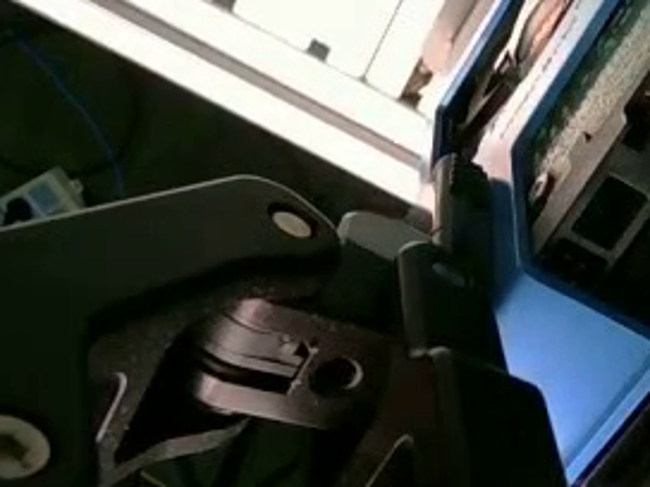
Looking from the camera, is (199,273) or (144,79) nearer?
(199,273)

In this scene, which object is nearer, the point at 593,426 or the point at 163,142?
the point at 593,426

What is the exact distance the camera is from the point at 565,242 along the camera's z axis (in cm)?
12.7

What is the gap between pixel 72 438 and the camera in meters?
0.074

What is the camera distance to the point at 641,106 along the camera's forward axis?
0.408 ft

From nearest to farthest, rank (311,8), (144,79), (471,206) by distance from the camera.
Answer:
(471,206) < (311,8) < (144,79)

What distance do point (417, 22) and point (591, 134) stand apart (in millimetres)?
245

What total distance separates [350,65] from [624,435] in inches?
10.78

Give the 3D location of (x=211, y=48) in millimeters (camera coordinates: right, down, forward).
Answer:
(-44, -77, 395)

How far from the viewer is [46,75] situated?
1320mm

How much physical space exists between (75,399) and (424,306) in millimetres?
43

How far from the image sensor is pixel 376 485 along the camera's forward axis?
0.095 metres

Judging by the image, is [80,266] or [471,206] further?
[471,206]

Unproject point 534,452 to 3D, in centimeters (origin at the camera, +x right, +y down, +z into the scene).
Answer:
(2.0, 2.0, 8.6)

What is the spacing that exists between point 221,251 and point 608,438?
0.064 m

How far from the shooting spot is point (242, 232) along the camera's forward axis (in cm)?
10.6

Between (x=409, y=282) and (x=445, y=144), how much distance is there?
0.110 meters

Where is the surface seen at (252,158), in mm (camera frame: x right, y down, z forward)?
(-94, -112, 1317)

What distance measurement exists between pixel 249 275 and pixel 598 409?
0.057 m

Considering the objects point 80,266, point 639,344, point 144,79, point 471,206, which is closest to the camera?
point 80,266

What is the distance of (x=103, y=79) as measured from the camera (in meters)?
1.309

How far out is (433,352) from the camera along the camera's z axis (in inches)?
3.74

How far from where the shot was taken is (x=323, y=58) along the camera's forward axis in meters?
0.387
